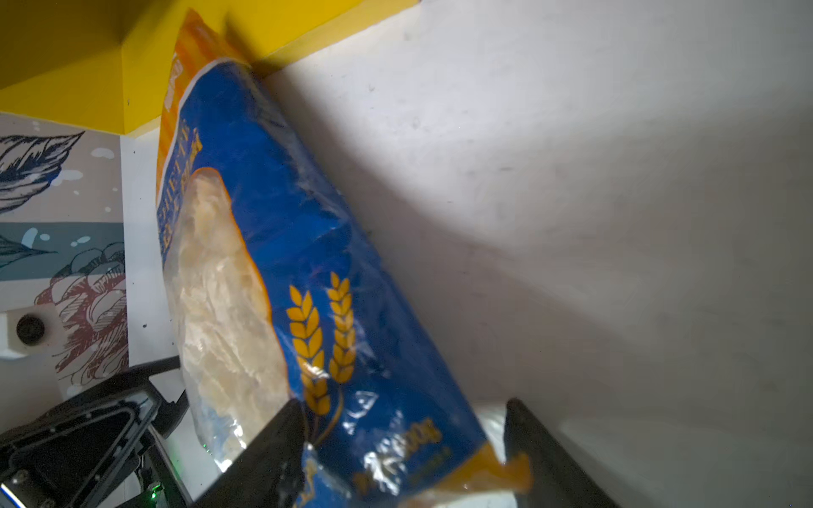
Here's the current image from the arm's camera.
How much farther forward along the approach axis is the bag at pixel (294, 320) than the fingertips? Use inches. I'd say 0.6 inches.
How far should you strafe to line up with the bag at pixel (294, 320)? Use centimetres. 3.8 centimetres left or so.
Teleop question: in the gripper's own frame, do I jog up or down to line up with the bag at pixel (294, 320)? Go up.
